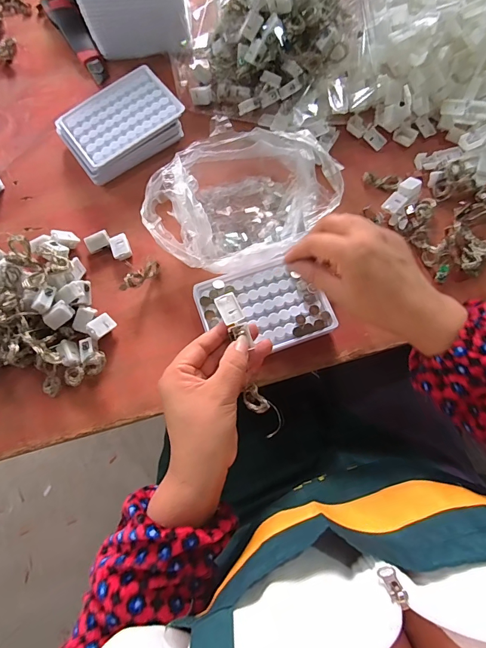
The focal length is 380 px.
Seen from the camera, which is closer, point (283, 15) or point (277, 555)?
point (277, 555)

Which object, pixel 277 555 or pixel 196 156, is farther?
pixel 196 156

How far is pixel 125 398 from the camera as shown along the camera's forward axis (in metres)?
0.392

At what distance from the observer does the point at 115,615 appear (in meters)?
0.281

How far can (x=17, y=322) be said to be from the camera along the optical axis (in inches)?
14.84

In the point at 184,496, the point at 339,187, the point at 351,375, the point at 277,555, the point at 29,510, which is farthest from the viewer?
the point at 29,510

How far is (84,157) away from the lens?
1.428 ft

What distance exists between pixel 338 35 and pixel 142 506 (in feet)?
1.826

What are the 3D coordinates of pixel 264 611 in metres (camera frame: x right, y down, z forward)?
(0.013, 0.178, 0.241)

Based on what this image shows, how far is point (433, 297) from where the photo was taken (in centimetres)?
30.5

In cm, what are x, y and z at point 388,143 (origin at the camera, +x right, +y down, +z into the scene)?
(18.7, -23.5, 47.6)

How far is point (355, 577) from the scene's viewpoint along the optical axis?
25.4 centimetres

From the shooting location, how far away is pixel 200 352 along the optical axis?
33.2 centimetres

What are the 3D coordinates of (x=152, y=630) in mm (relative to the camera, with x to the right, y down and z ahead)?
(-62, 209, 267)

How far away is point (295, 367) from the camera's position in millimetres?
397

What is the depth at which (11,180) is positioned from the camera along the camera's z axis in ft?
1.543

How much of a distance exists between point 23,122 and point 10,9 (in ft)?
0.700

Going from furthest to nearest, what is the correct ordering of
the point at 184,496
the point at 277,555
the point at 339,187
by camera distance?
the point at 339,187
the point at 184,496
the point at 277,555

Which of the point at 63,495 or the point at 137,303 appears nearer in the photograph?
the point at 137,303

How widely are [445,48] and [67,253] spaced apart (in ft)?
1.709

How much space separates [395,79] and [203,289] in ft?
1.223

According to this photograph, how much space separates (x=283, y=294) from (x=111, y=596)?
29.5 cm

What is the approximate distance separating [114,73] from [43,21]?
0.500 feet
